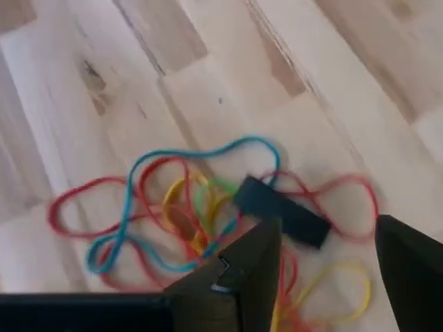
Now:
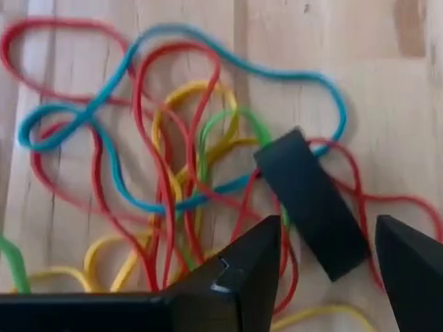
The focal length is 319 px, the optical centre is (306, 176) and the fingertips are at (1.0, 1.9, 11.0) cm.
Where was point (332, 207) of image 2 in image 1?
[294, 211]
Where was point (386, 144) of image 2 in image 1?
[310, 154]
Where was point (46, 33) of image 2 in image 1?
[72, 201]
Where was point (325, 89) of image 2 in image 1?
[256, 142]
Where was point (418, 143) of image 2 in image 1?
[329, 144]
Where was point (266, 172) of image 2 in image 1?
[245, 207]
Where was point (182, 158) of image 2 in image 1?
[191, 228]
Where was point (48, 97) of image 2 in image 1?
[93, 237]
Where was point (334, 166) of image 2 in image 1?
[284, 184]
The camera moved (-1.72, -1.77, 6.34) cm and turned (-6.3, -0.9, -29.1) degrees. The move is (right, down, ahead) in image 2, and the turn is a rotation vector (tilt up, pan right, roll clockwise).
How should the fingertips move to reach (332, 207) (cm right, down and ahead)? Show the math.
In image 1: (294, 211)
Lens distortion: small
With the camera's turn undone = (294, 211) rotated by (6.3, 0.9, 29.1) degrees = (292, 168)
Disparity in x = 292 - 332 = -40 px
Pixels from centre = 292 - 306 = -14 px
Depth = (focal length × move right - pixels from centre × move ahead) / disparity = (319 × (-1.72) - (-14) × 6.34) / (-40) = (-548.68 - (-88.76)) / (-40) = -459.92 / (-40) = 11.5 cm
Right of the camera = (x - centre x) × depth / focal length = (332 - 306) × 11.5 / 319 = 0.9 cm
Down from the camera = (y - centre y) × depth / focal length = (207 - 176) × 11.5 / 319 = 1.1 cm
Offset = (right, down, depth) - fingertips = (0.9, 1.1, 11.5) - (1.0, 1.9, 11.0) = (-0.1, -0.8, 0.5) cm
Between the fingers? maybe
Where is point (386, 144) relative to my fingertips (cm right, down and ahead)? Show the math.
In image 1: (310, 154)
Lens distortion: small
With the camera's turn undone = (310, 154) rotated by (6.3, 0.9, 29.1) degrees = (334, 126)
Disparity in x = 334 - 386 = -52 px
Pixels from centre = 334 - 306 = 28 px
Depth = (focal length × move right - pixels from centre × move ahead) / disparity = (319 × (-1.72) - 28 × 6.34) / (-52) = (-548.68 - 177.52) / (-52) = -726.2 / (-52) = 14.0 cm
Right of the camera = (x - centre x) × depth / focal length = (386 - 306) × 14.0 / 319 = 3.5 cm
Down from the camera = (y - centre y) × depth / focal length = (144 - 176) × 14.0 / 319 = -1.4 cm
Offset = (right, down, depth) - fingertips = (3.5, -1.4, 14.0) - (1.0, 1.9, 11.0) = (2.5, -3.3, 3.0) cm
Between the fingers? no
